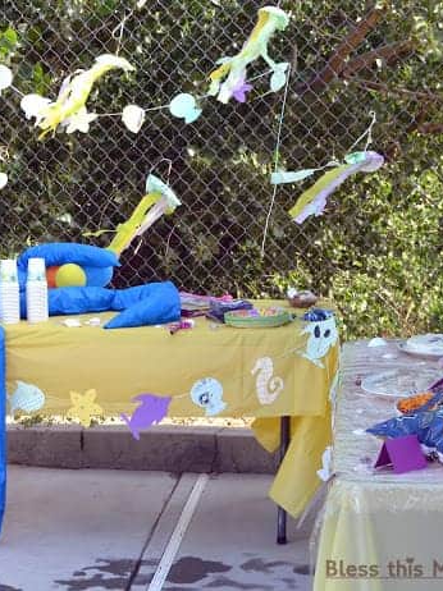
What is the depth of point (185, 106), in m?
4.199
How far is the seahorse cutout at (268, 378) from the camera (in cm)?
372.7
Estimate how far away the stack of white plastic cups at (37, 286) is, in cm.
391.0
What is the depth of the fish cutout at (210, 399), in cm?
374.6
